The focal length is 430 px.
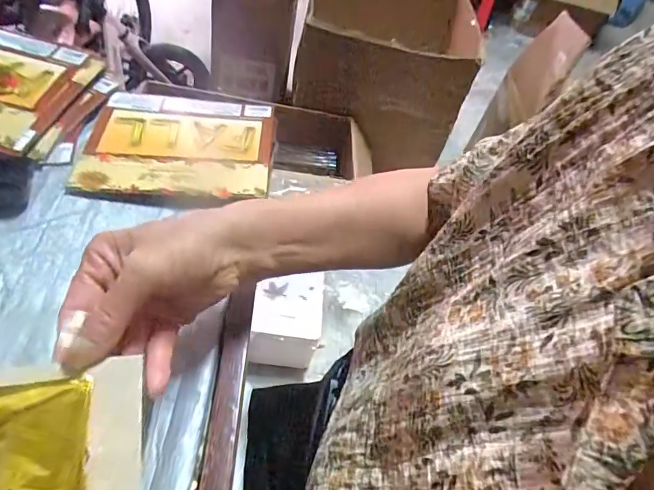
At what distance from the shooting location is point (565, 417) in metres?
0.183

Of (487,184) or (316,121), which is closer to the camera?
(487,184)

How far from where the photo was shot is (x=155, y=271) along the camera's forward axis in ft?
0.832

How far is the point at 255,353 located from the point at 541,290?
0.903 metres

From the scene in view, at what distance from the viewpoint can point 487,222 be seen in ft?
0.944

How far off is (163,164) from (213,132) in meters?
0.077

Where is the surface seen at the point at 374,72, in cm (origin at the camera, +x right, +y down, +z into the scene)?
(14.8, -53.5, 134.0)

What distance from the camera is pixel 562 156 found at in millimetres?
252

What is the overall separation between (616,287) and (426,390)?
0.108 m

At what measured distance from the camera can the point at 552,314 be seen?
203mm

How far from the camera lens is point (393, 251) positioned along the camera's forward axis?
15.04 inches

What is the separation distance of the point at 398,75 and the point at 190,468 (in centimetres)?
124.8

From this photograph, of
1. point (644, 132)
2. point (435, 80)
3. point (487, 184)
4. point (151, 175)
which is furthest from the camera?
point (435, 80)

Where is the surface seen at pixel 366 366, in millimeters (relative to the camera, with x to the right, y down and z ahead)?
(34, 103, 366)

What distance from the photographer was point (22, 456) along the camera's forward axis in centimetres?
21.6

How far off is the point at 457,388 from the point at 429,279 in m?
0.109

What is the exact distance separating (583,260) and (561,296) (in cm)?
2.2

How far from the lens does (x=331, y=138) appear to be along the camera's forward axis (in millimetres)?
1428

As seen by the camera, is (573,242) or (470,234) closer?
(573,242)

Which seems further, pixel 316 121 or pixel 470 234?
pixel 316 121

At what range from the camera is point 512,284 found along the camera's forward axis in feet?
0.771

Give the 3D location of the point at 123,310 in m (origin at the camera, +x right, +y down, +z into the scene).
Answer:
(-0.116, 0.037, 0.247)

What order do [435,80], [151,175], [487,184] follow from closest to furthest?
[487,184] < [151,175] < [435,80]
